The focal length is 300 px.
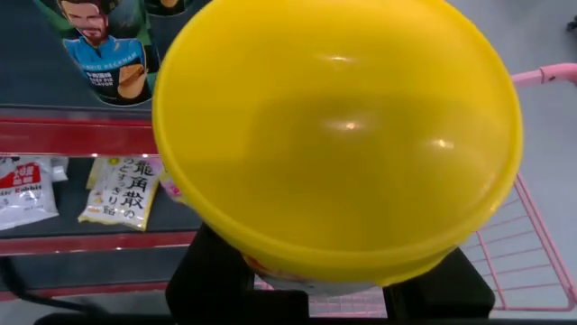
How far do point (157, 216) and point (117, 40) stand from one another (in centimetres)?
50.0

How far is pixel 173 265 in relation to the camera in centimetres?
95.5

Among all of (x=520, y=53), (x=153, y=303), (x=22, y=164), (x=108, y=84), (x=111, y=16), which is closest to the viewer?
(x=111, y=16)

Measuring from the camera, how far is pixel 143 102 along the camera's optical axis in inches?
10.71

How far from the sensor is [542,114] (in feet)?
6.072

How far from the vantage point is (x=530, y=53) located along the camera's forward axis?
6.849ft

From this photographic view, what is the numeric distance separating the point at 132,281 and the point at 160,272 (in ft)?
0.283

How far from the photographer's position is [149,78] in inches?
10.25

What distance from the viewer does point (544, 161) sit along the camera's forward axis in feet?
5.538

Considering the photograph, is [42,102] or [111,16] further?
[42,102]

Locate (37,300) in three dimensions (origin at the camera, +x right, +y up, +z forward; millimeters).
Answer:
(-737, -398, 885)

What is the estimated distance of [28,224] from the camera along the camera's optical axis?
58.7 cm

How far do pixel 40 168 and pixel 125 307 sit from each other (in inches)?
23.35

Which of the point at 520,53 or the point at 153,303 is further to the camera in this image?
the point at 520,53

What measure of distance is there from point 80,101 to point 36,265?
928mm

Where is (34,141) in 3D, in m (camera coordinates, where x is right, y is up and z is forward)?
(-0.228, 0.021, 0.268)

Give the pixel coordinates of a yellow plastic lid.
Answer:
(338, 135)

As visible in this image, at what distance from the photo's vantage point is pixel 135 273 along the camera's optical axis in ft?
3.061
